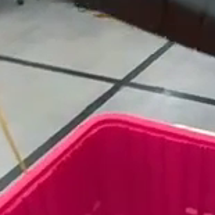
### Checking: how far is the spot at column 110, row 157 from my camera right now, in inches?
It's about 29.4 in away.

### The bin at pixel column 151, row 193 further away than the spot at column 41, row 6? Return a boolean.
False

### Camera distance of the spot at column 31, row 201, in inches?
23.6 in or so.

### Give me the range from the camera to the spot at column 200, row 163. Give it in inches.
Somewhere near 26.3 in.

